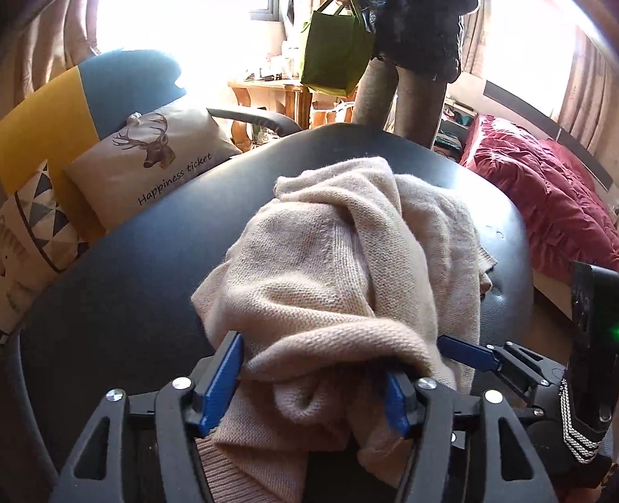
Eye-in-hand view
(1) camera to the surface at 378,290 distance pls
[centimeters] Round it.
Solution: Roughly 11 centimeters from the viewpoint.
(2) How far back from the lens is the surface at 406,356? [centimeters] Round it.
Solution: Roughly 8 centimeters.
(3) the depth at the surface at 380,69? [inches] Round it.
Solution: Estimated at 27 inches.
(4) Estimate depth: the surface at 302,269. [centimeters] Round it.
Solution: Maybe 12 centimeters.
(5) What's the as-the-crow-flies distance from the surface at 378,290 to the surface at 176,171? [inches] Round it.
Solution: ~28 inches
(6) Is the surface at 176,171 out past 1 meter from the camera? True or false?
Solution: False
